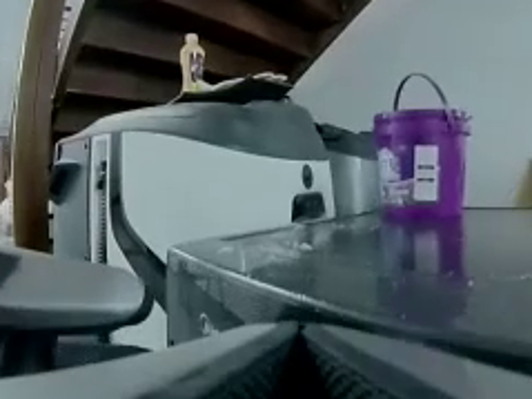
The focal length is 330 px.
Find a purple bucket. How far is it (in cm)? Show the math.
Pixel: (419, 143)
Endpoints: (379, 148), (464, 148)
Span in the image = 464 - 379 = 85 px
Physical span ≈ 13.4 cm
Depth = focal length * physical span / span in the image = 330 * 13.4 / 85 = 52.0 cm
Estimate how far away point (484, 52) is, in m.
1.392
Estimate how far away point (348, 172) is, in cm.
116.8
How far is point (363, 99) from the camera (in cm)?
174.1
